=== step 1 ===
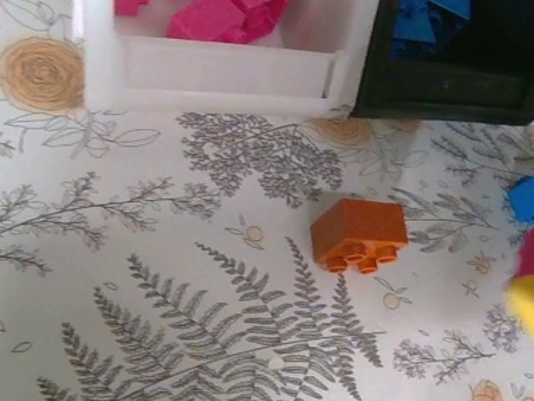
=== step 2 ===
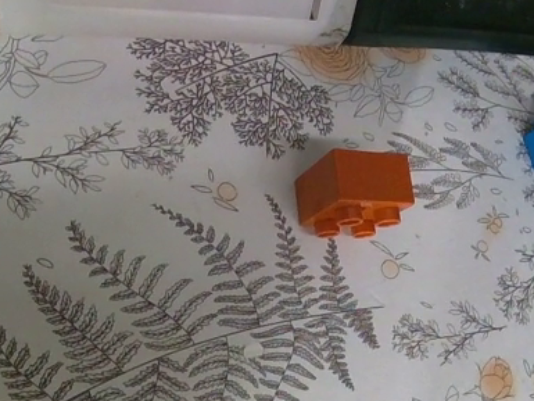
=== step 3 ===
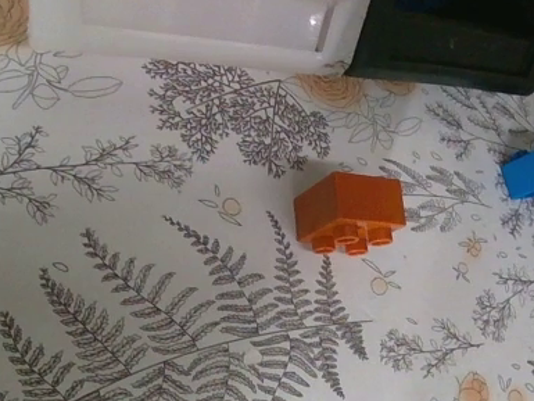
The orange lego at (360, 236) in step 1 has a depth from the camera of 22.7 cm.
